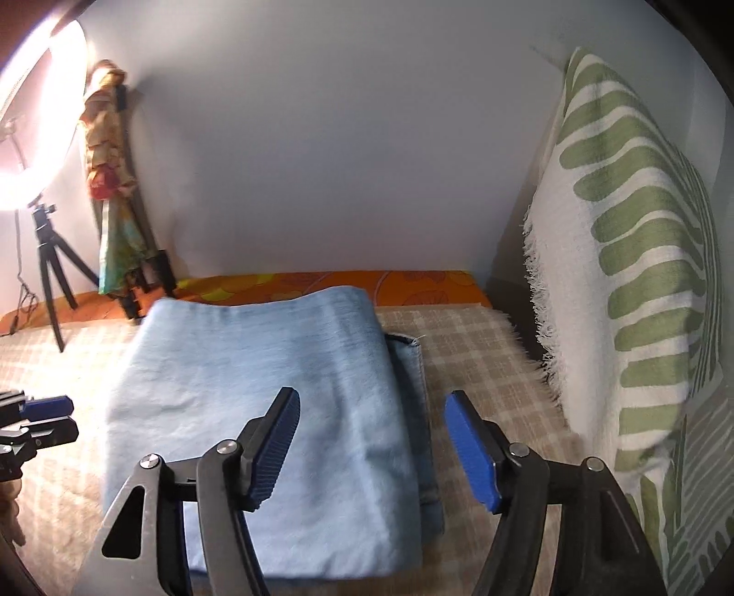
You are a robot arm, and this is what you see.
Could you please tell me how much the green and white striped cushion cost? Sorry, the photo can't show its price.
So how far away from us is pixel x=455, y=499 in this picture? It's 185 millimeters away.
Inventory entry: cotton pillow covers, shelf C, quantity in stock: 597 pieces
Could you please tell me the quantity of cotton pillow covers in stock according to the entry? 597 pieces
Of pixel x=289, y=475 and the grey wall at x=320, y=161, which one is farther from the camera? The grey wall at x=320, y=161 is further away.
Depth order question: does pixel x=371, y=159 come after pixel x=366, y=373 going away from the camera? Yep
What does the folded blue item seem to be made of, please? Woven fabric, possibly denim.
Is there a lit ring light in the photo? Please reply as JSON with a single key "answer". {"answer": "yes"}
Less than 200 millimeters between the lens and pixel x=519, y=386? Nope
